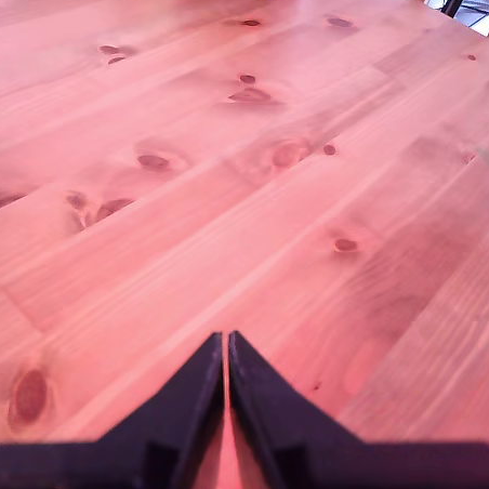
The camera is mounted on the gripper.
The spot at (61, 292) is 0.0cm above the table.
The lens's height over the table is 25.2cm.
